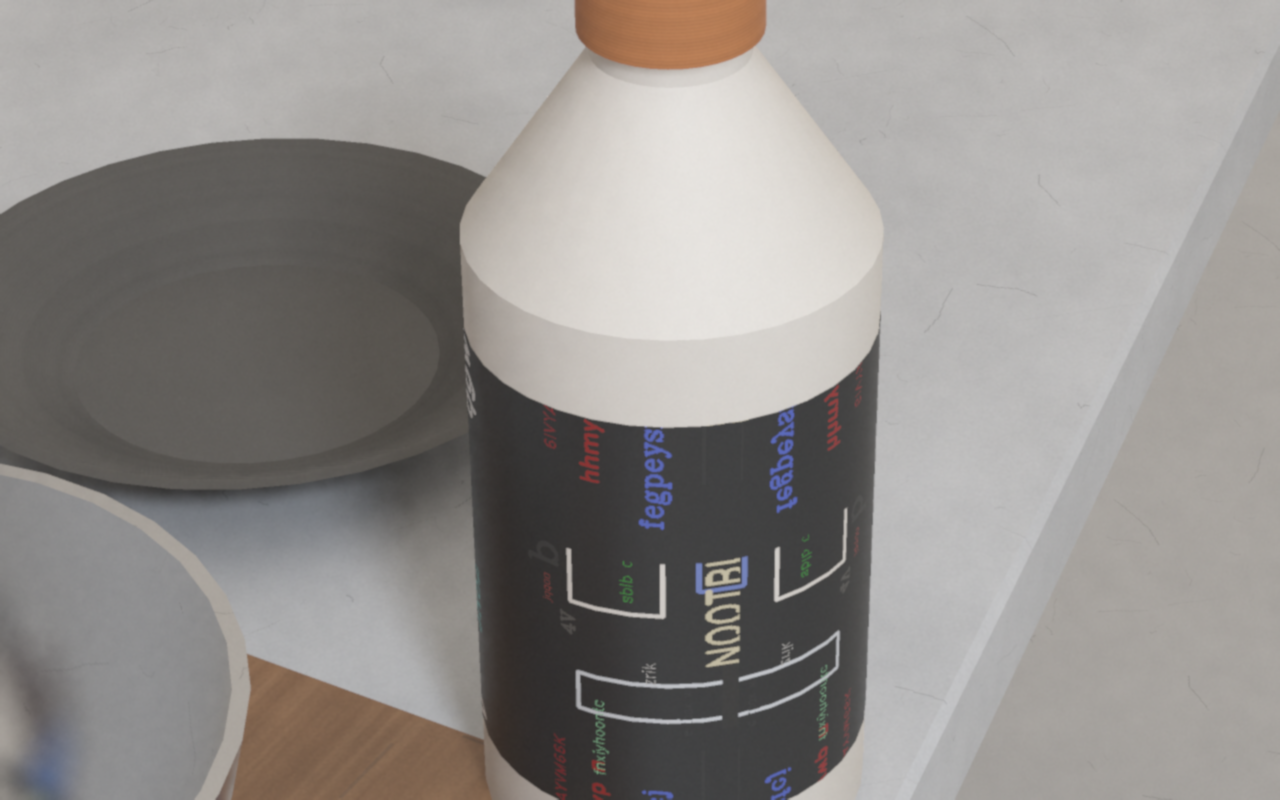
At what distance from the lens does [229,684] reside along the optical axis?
1.664ft

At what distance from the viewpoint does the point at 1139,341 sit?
702 millimetres

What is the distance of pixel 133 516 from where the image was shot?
544mm

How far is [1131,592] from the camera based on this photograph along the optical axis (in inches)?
65.18

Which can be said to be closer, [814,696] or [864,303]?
[864,303]

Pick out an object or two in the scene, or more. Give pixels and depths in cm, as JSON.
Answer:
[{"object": "plate", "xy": [236, 314], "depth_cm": 69.7}]

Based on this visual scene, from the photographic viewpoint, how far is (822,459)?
508mm

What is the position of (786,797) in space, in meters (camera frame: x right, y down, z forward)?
(0.025, 0.069, 0.543)

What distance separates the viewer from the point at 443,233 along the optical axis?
709mm

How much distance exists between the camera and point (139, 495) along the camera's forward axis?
0.647 meters

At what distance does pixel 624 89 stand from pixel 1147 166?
0.299 m

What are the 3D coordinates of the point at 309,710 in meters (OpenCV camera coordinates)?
(-0.062, 0.058, 0.588)

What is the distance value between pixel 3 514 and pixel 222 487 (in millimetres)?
66

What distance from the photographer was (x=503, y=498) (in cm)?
51.8

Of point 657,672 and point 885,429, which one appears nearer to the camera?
point 657,672

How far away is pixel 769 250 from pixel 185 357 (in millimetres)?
229

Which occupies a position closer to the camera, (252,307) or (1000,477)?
(1000,477)

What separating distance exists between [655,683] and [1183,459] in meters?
1.271
